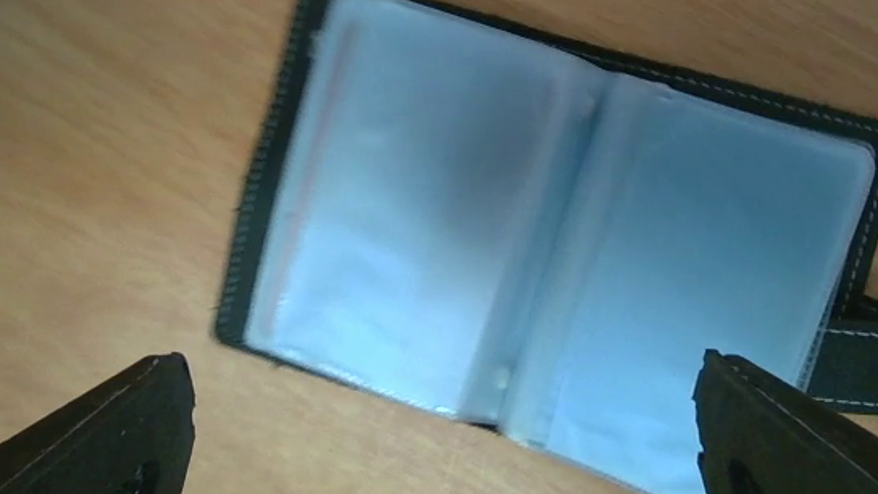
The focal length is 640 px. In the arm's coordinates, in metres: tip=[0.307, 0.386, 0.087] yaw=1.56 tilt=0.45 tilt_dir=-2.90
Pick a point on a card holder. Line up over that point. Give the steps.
Card holder: pixel (861, 351)
Going straight down, the gripper lands at: (474, 298)
Gap right in the image ≈ 0.090 m
Gap up in the image ≈ -0.010 m
Image right, in the arm's axes = (cos(yaw), sin(yaw)) = (cos(1.56), sin(1.56)) = (0.011, 1.000)
Image up, in the arm's axes = (-sin(yaw), cos(yaw)) = (-1.000, 0.011)
Move = gap right × image right + gap up × image up = 0.090 × (0.011, 1.000) + (-0.010) × (-1.000, 0.011) = (0.011, 0.090) m
Goal = tip + move = (0.307, 0.386) + (0.011, 0.090) = (0.318, 0.476) m
Length of the move = √(0.011² + 0.090²) = 0.091 m
Lined up already (within 0.02 m)? 0.091 ≥ 0.02, so no
